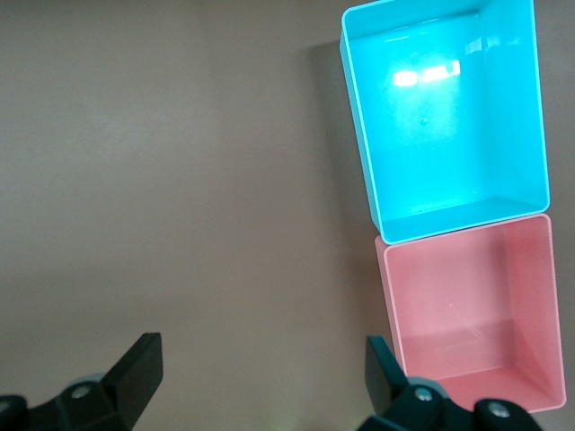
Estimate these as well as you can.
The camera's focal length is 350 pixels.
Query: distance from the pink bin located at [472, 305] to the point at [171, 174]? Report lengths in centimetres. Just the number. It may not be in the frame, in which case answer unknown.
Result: 57.9
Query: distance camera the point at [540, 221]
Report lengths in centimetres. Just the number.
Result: 51.1
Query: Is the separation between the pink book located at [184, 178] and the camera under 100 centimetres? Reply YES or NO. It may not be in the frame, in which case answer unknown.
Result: unknown
